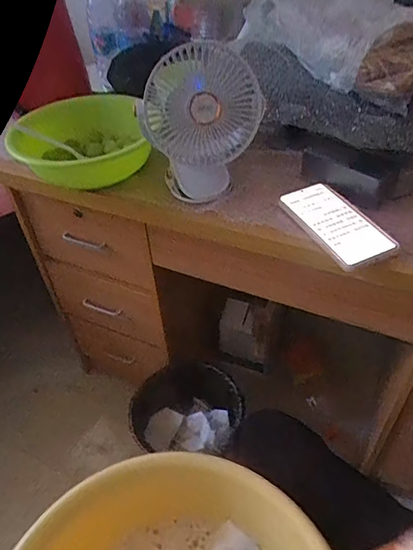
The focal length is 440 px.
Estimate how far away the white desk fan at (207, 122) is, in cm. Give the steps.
Edge pixels: (245, 61), (177, 189)
True size across the line of sight: about 20.1 cm
Apparent size = sqrt((245 - 177)^2 + (189 - 61)^2) = 145 px
Depth = focal length * true size / apparent size = 440 * 20.1 / 145 = 61.0 cm
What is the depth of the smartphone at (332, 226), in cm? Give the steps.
Edge pixels: (293, 191), (376, 261)
True size across the line of sight: about 14.8 cm
Apparent size = sqrt((376 - 293)^2 + (261 - 191)^2) = 109 px
Depth = focal length * true size / apparent size = 440 * 14.8 / 109 = 59.7 cm
